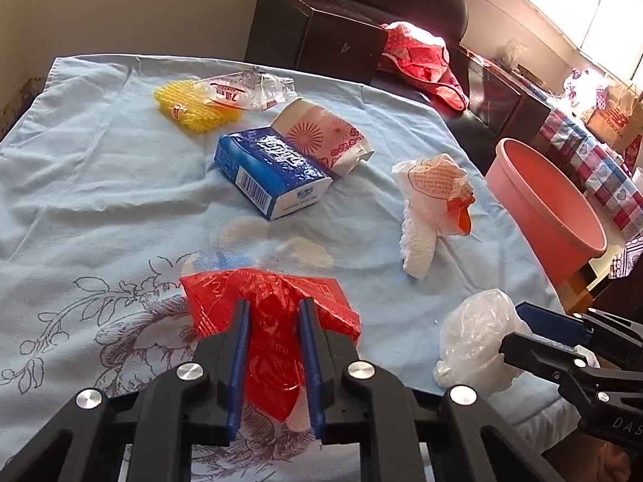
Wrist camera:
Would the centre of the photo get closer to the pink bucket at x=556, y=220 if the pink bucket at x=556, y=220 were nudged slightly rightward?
no

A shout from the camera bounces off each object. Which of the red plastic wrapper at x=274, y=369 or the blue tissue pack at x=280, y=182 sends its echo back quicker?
the red plastic wrapper

